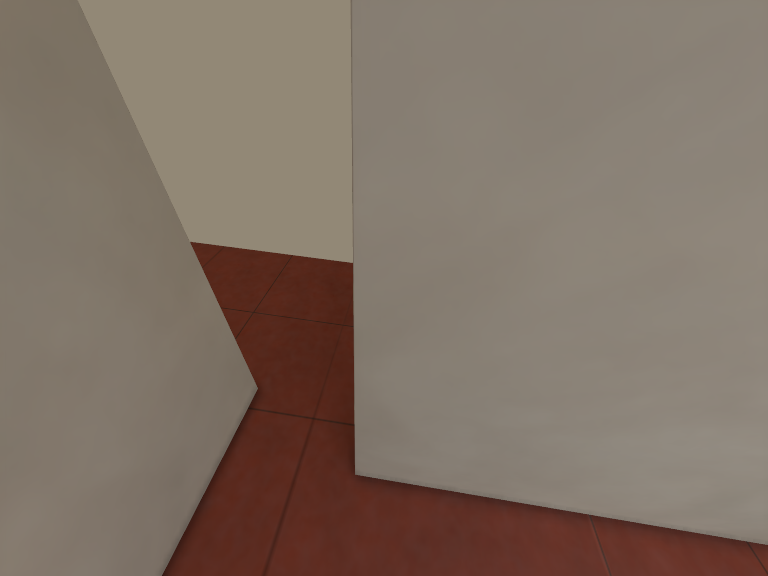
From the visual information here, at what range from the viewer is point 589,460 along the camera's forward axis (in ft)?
1.941

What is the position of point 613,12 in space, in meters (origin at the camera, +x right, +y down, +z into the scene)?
(0.145, -0.174, 0.171)

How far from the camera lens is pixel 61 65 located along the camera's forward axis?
36.9cm

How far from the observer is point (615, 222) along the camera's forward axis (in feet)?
0.838

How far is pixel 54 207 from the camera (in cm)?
38.2

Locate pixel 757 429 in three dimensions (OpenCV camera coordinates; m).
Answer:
(0.605, 0.229, 0.440)

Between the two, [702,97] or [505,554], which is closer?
[702,97]

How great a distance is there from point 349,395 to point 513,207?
0.993 metres

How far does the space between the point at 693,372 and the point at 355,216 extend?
501 mm

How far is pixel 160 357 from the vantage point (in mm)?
593

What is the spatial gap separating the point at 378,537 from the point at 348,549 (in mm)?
86

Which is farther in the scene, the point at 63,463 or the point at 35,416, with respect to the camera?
the point at 63,463

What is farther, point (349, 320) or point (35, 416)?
point (349, 320)

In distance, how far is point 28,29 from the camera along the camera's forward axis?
33.5 cm

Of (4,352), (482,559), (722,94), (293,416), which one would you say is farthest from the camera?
(293,416)

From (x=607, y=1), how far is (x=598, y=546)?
3.968 ft

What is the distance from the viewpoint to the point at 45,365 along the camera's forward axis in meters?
0.395

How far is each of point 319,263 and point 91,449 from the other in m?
1.315

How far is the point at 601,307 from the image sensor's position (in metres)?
0.321

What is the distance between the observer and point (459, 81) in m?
0.203

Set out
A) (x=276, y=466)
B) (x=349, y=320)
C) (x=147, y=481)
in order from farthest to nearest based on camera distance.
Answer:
(x=349, y=320), (x=276, y=466), (x=147, y=481)

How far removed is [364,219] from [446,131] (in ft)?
0.363

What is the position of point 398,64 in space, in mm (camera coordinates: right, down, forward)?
(11, -165, 201)
